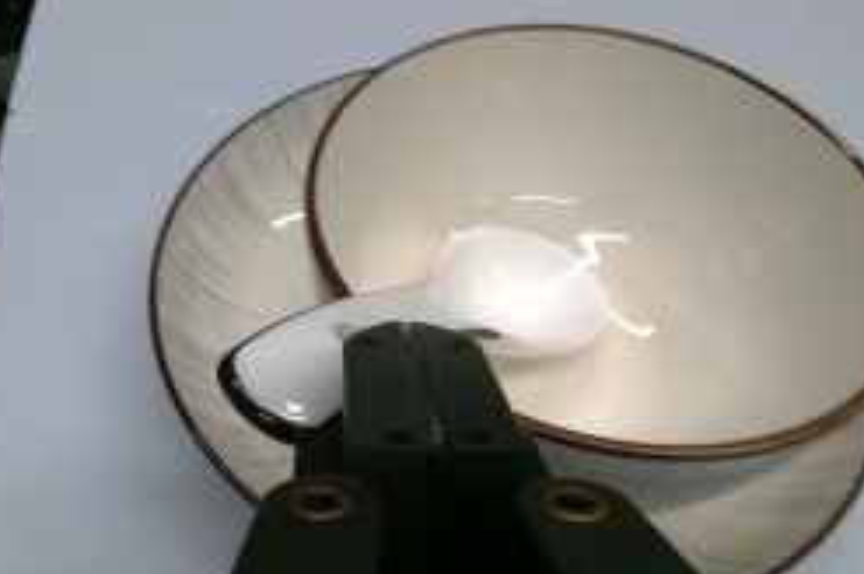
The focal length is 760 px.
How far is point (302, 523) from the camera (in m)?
0.073
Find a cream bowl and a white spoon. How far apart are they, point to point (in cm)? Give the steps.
Cream bowl: pixel (585, 134), depth: about 18.6 cm
White spoon: pixel (522, 267), depth: about 18.7 cm
Offset in the image plane: about 3.6 cm
Depth offset = 18.7 - 18.6 = 0.1 cm
Straight-line distance = sqrt(offset in the image plane^2 + depth offset^2) = sqrt(3.6^2 + 0.1^2) = 3.6 cm
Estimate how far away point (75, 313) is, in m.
0.217
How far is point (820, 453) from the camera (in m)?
0.166
